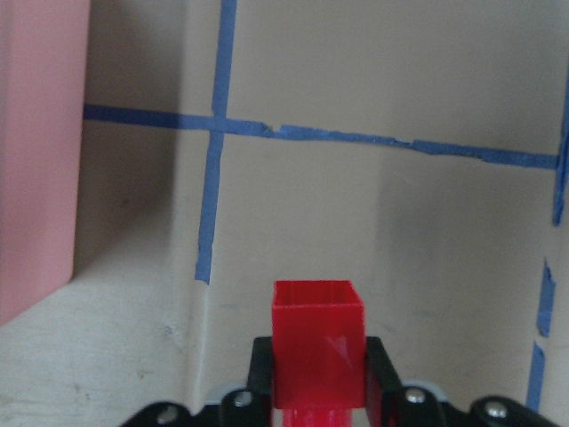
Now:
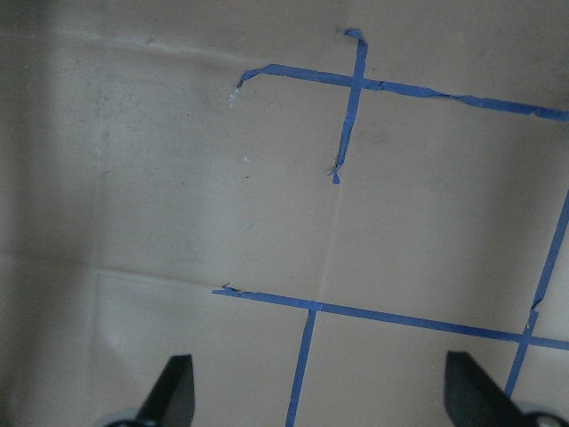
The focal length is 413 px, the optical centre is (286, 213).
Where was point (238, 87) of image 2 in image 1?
out of view
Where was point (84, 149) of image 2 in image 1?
out of view
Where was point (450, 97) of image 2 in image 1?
out of view
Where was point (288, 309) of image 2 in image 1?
out of view
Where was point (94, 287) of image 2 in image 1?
out of view
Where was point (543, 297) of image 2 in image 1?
out of view
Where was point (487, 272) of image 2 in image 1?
out of view
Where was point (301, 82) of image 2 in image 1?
out of view
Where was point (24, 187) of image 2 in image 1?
out of view
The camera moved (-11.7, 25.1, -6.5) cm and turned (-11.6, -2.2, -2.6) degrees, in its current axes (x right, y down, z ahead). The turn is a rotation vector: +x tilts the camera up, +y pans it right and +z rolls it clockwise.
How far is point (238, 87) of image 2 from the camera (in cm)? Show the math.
Match in image 1: out of view, so can't triangulate
Estimated depth ~ 41.1 cm
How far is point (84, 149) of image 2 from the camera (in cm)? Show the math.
Match in image 1: out of view, so can't triangulate
Estimated depth ~ 43.1 cm
